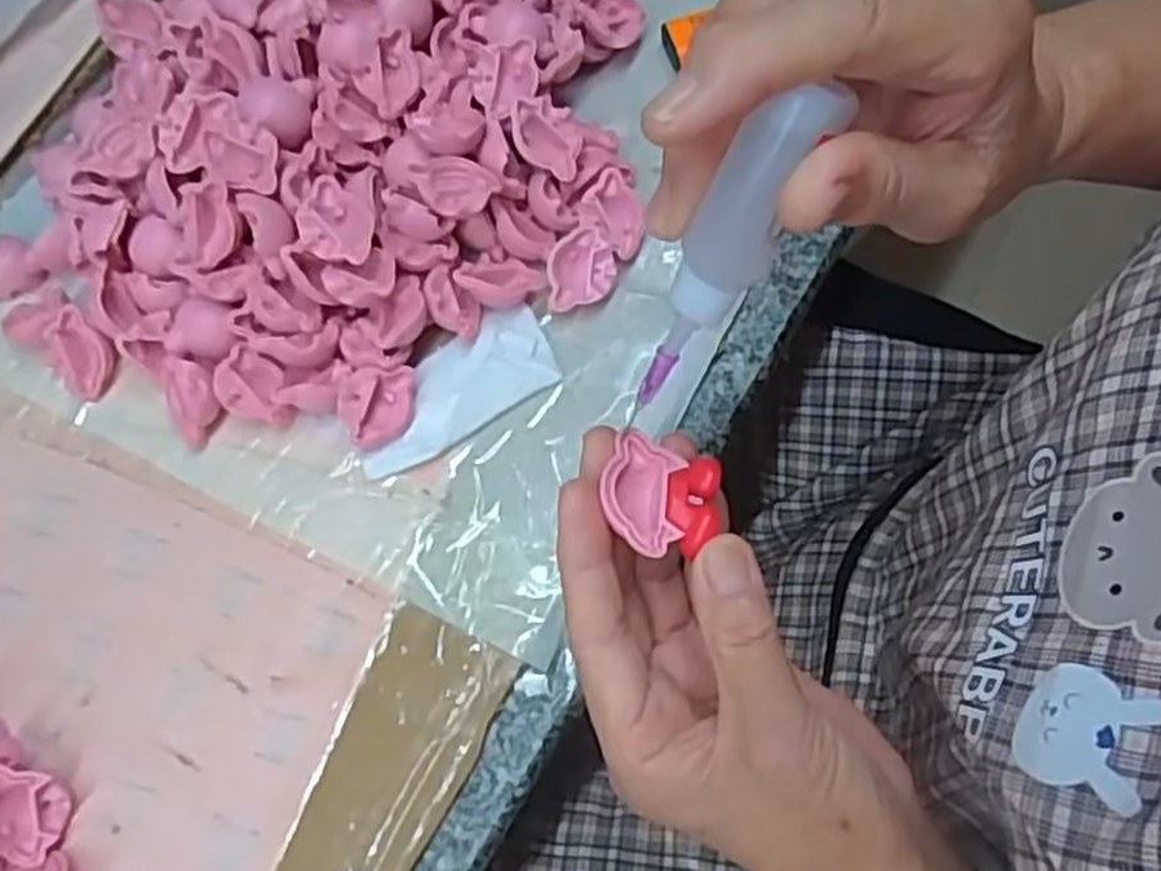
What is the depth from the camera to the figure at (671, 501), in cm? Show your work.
Edges: (643, 432), (643, 556)
True span across the line of sight: about 3.5 cm
Span in the image = 556 - 432 = 124 px
Focal length: about 900 px
Distance from the camera = focal length * true span / span in the image = 900 * 3.5 / 124 = 25.4 cm
